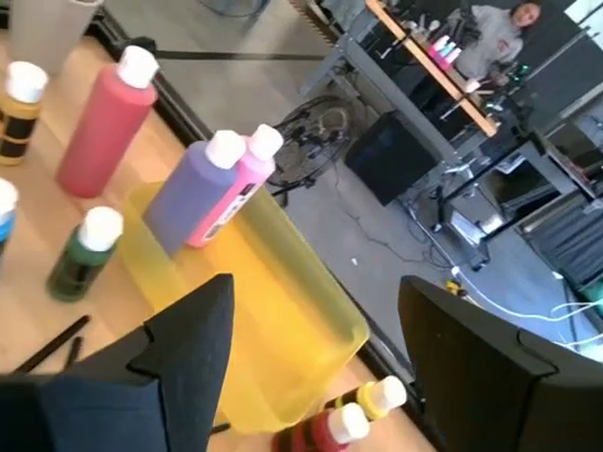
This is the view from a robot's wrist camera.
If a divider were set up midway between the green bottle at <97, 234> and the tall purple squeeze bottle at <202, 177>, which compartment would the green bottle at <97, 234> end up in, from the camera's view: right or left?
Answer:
left
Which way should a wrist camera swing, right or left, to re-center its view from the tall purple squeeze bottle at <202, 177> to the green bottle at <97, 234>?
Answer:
left
